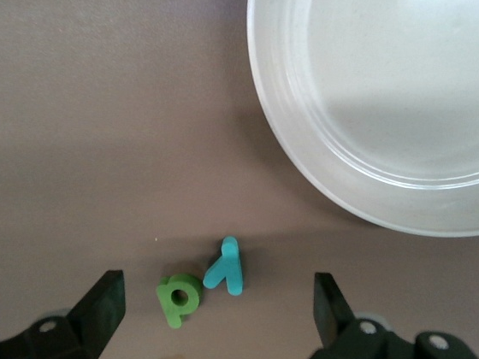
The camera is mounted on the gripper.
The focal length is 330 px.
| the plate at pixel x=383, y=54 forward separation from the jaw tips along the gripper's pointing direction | 0.9 centimetres |
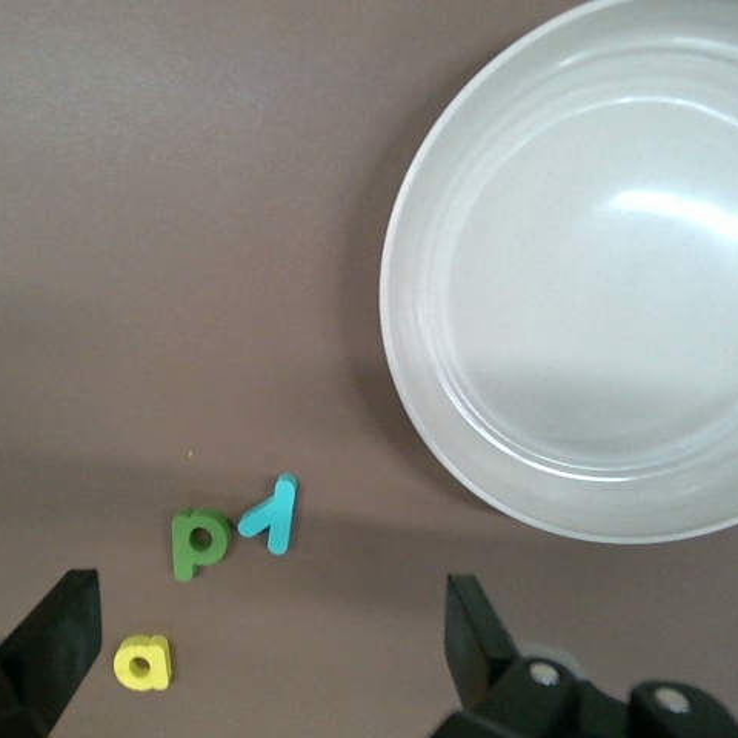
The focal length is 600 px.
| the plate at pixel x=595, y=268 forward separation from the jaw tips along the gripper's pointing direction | 7.7 centimetres |
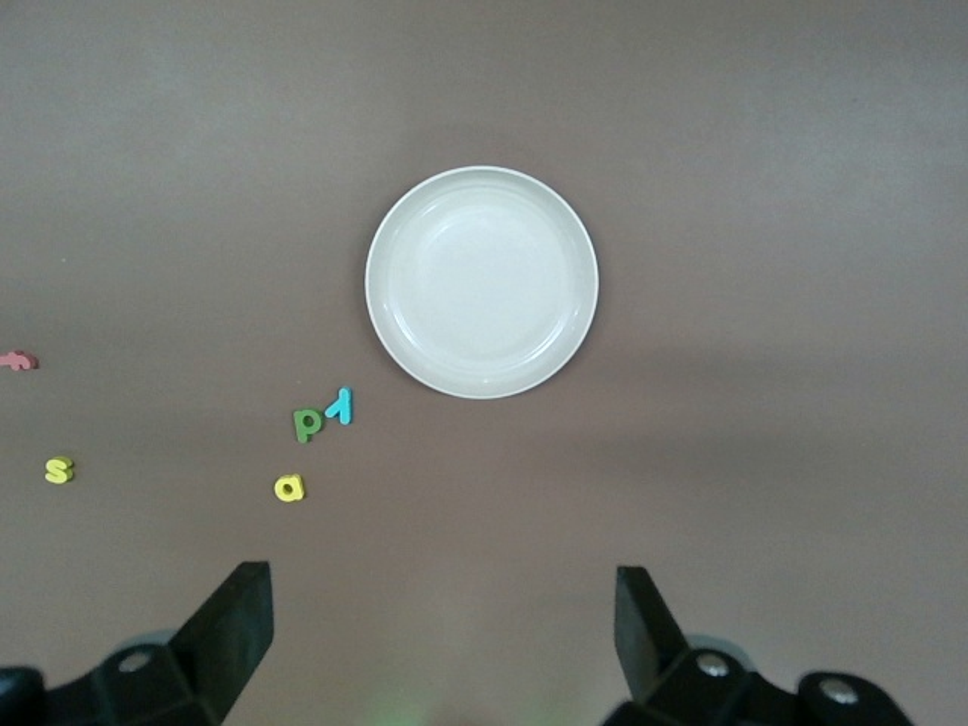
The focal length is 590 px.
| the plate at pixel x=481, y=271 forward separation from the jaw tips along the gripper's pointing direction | 36.6 centimetres |
